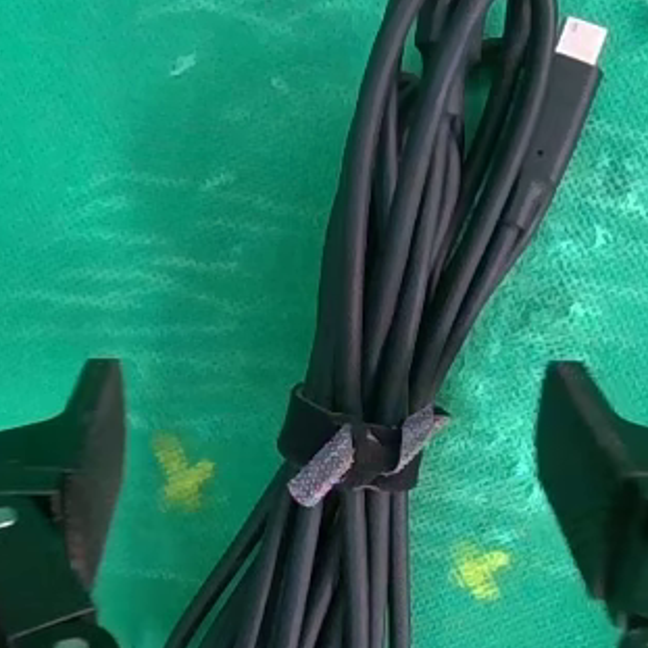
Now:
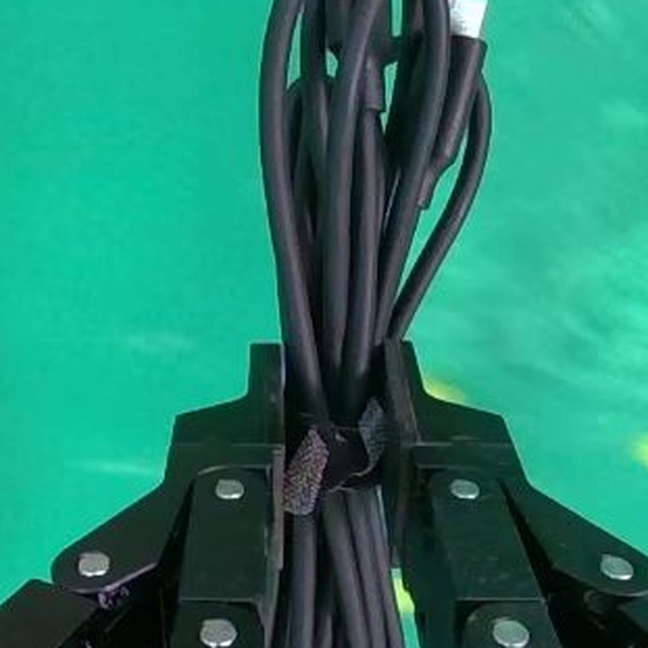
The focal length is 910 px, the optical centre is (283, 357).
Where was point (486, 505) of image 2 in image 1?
on the gripper
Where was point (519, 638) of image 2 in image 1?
on the gripper
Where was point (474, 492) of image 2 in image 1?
on the gripper
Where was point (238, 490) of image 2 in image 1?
on the gripper
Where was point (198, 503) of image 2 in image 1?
on the gripper
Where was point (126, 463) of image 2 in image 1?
out of view
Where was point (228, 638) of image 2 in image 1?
on the gripper
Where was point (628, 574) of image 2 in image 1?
on the gripper
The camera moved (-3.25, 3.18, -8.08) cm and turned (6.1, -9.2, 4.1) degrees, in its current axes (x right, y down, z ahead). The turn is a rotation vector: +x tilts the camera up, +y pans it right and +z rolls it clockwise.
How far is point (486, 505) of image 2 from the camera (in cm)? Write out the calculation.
Match in image 1: it moves with the camera, so can't triangulate
Depth by eye: about 11.6 cm
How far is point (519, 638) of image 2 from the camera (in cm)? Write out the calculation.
Match in image 1: it moves with the camera, so can't triangulate
Depth by eye: about 9.2 cm
